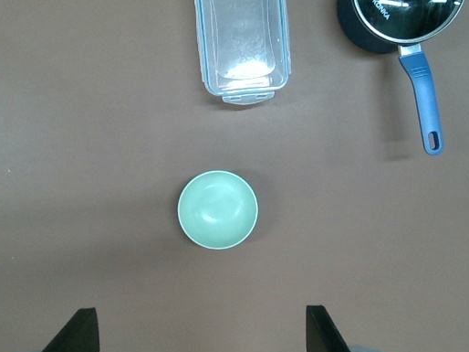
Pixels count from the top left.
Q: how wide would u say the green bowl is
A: 141 mm
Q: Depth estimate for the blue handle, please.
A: 532 mm
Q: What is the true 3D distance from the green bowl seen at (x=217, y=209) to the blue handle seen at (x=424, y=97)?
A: 376 mm
